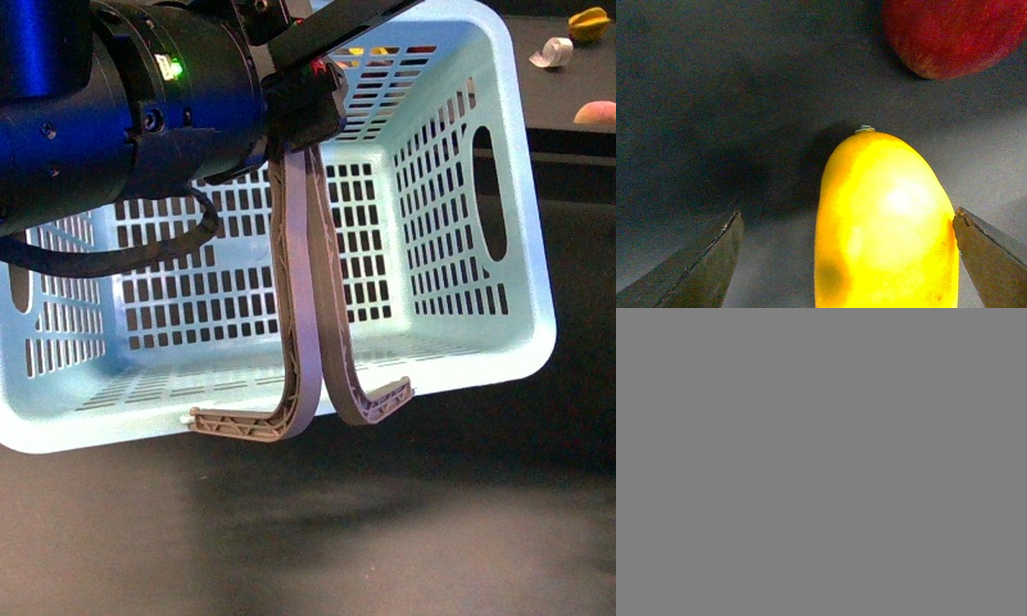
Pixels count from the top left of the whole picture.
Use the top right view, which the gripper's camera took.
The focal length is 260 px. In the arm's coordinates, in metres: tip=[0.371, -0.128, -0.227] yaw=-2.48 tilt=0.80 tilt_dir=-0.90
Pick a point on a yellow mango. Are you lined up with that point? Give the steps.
Yellow mango: pixel (886, 224)
Where the gripper would land if lowered vertically: (841, 214)
Offset right in the picture: about 0.014 m
Offset up in the picture: about -0.005 m
Picture right, in the arm's axes = (cos(yaw), sin(yaw)) = (cos(-2.48), sin(-2.48)) = (-0.789, -0.614)
Picture up, in the arm's axes = (-sin(yaw), cos(yaw)) = (0.614, -0.789)
Move = offset right * picture right + offset up * picture up = 0.014 * (-0.789, -0.614) + (-0.005) * (0.614, -0.789) = (-0.014, -0.005) m
New position = tip + move = (0.371, -0.128) + (-0.014, -0.005) = (0.357, -0.133) m
Distance to move = sqrt((-0.014)^2 + (-0.005)^2) = 0.015 m
Lined up (within 0.02 m)? 0.015 < 0.02, so yes
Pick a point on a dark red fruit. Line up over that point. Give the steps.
Dark red fruit: pixel (950, 32)
Where the gripper would land if lowered vertically: (841, 214)
Offset right in the picture: about 0.045 m
Offset up in the picture: about 0.074 m
Picture right, in the arm's axes = (cos(yaw), sin(yaw)) = (cos(-2.48), sin(-2.48)) = (-0.789, -0.614)
Picture up, in the arm's axes = (-sin(yaw), cos(yaw)) = (0.614, -0.789)
Move = offset right * picture right + offset up * picture up = 0.045 * (-0.789, -0.614) + 0.074 * (0.614, -0.789) = (0.010, -0.086) m
New position = tip + move = (0.371, -0.128) + (0.010, -0.086) = (0.381, -0.214) m
Distance to move = sqrt(0.010^2 + (-0.086)^2) = 0.087 m
Lined up before the move (within 0.02 m)? 0.087 >= 0.02, so no
